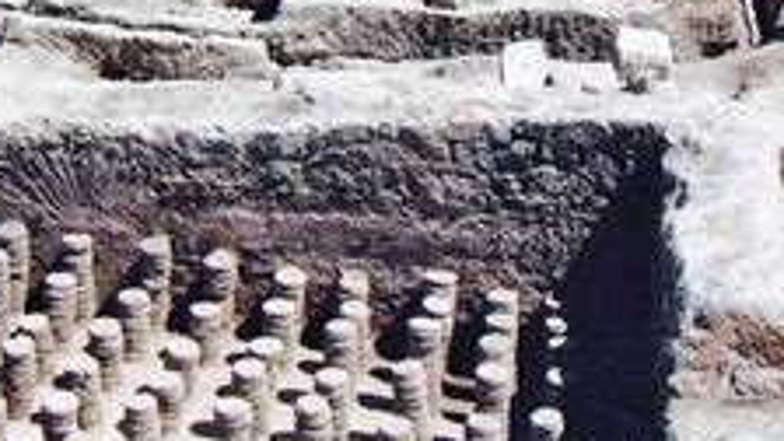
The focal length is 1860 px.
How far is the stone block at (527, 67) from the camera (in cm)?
1022.7
